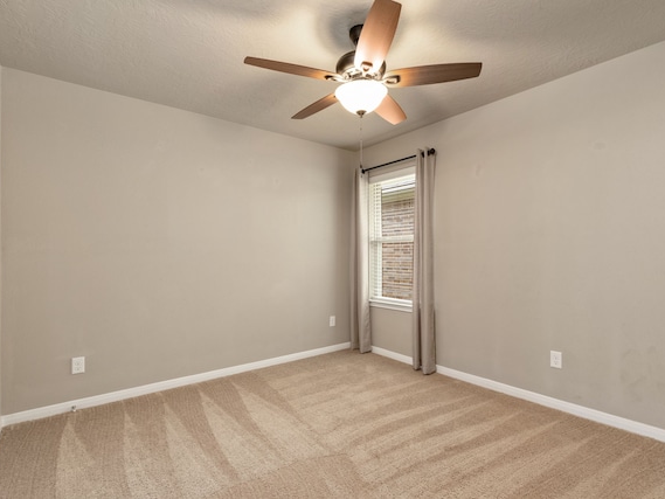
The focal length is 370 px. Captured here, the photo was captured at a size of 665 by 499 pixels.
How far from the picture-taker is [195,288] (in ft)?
11.4

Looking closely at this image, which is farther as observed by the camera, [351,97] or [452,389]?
[452,389]

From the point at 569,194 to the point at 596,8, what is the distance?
3.98ft

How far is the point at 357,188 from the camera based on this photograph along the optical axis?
175 inches

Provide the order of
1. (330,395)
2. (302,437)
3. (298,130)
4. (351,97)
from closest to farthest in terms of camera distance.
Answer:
(351,97), (302,437), (330,395), (298,130)

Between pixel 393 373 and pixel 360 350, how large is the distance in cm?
79

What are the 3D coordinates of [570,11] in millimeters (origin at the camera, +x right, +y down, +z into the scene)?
(1293, -1291, 1981)

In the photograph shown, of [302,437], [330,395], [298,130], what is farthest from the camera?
[298,130]

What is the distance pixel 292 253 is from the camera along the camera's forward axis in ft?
13.6

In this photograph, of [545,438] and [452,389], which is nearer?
[545,438]

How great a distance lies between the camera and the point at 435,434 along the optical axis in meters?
2.42

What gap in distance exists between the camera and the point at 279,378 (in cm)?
355

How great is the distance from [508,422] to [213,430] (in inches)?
80.0

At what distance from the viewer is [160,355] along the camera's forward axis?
3291 mm

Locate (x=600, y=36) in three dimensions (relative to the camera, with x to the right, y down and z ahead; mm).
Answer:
(1626, -1291, 2214)

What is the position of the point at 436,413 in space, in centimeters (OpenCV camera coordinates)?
(77, 121, 274)

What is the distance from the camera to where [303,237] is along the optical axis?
423cm

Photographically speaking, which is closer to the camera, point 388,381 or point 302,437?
point 302,437

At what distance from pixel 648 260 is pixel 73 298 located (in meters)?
4.05

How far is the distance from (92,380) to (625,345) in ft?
12.7

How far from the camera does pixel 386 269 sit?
175 inches

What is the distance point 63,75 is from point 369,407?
3.34 m

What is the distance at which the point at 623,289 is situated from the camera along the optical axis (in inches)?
96.2
